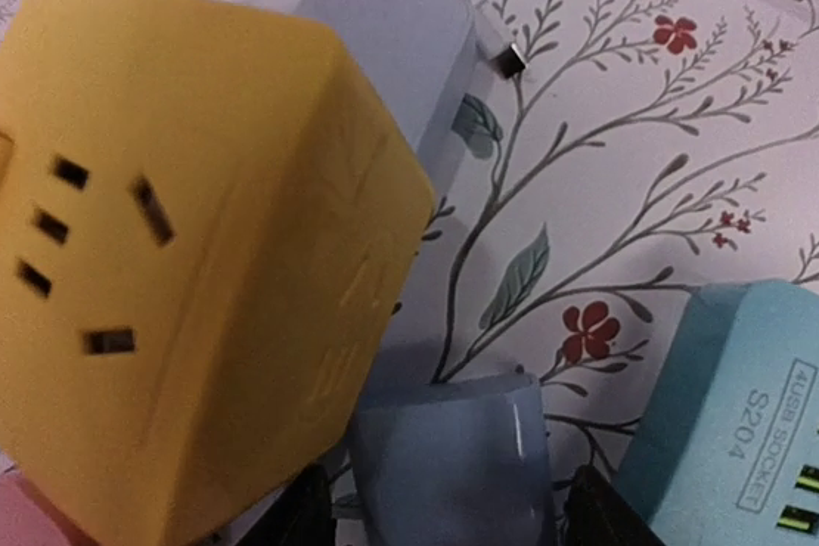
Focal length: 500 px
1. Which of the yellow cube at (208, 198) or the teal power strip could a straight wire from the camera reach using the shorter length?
The yellow cube.
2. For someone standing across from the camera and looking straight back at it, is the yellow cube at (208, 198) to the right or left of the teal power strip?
Right.
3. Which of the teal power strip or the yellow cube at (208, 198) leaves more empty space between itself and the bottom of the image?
The yellow cube.
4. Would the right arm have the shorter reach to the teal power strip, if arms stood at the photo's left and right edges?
Yes.
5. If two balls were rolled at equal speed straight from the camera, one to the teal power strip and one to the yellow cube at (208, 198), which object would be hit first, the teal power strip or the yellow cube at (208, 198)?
The yellow cube.
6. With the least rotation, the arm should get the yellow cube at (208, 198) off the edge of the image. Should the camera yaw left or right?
Right.
